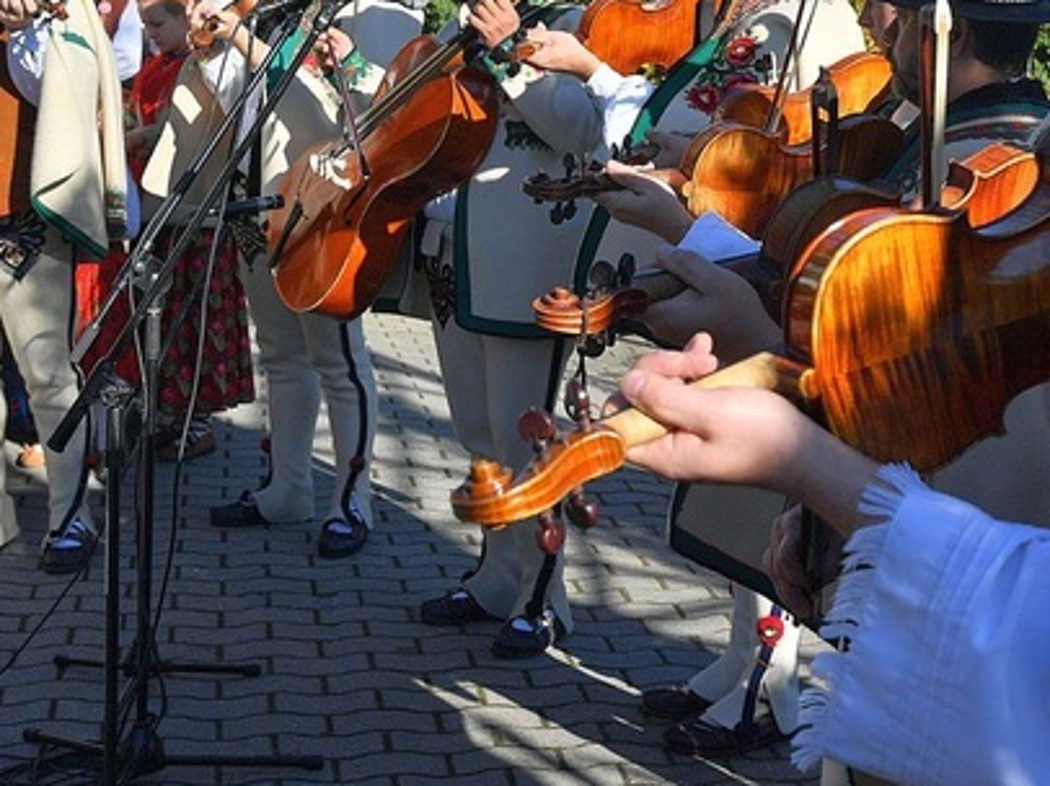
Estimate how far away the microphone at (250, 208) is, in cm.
371.3
